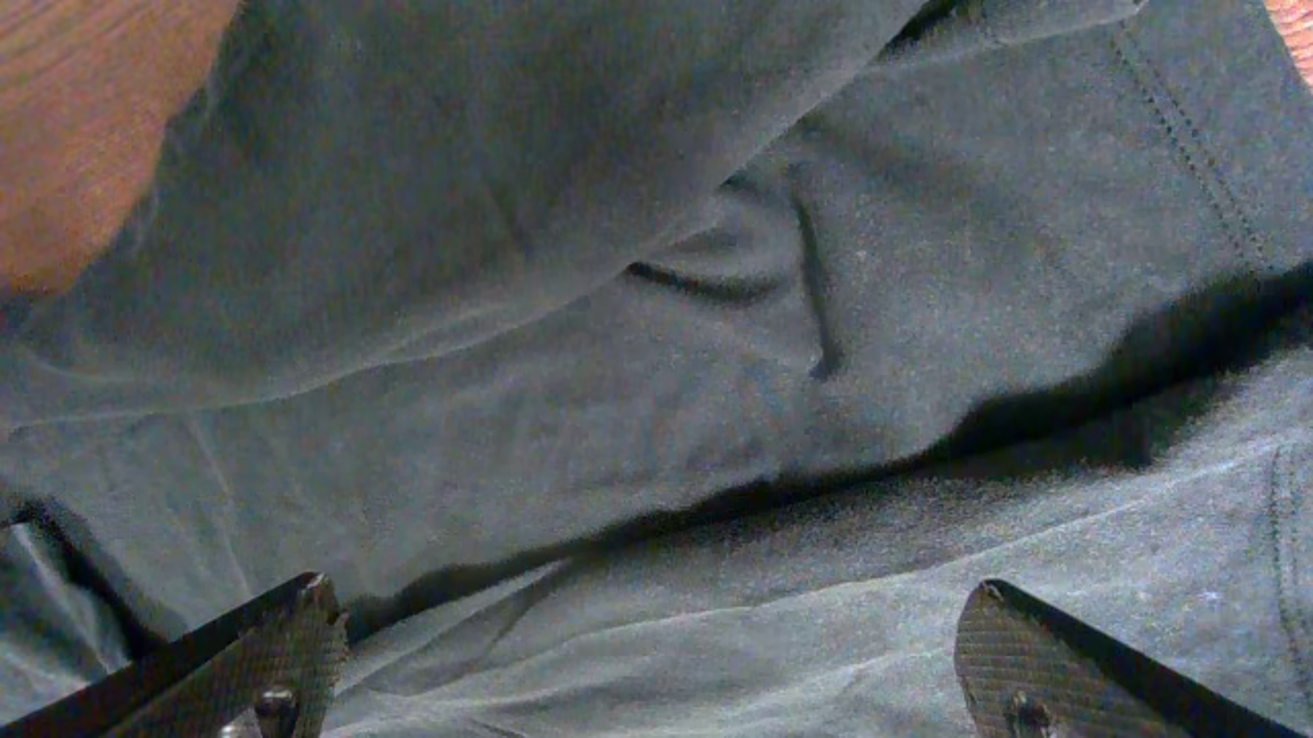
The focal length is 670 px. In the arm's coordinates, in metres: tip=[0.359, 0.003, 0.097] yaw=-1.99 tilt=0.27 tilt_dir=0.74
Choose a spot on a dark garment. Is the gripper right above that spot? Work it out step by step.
Dark garment: pixel (581, 277)
Where the gripper would land: (742, 375)
Gap right in the picture: about -0.049 m
Gap up in the picture: about 0.026 m
Picture right, in the arm's axes = (cos(yaw), sin(yaw)) = (cos(-1.99), sin(-1.99)) = (-0.407, -0.913)
Picture up, in the arm's axes = (-sin(yaw), cos(yaw)) = (0.913, -0.407)
Move = gap right * picture right + gap up * picture up = -0.049 * (-0.407, -0.913) + 0.026 * (0.913, -0.407) = (0.044, 0.034) m
New position = tip + move = (0.359, 0.003) + (0.044, 0.034) = (0.403, 0.037) m
Length of the move = sqrt(0.044^2 + 0.034^2) = 0.056 m
Lined up (within 0.02 m)? 0.056 >= 0.02, so no
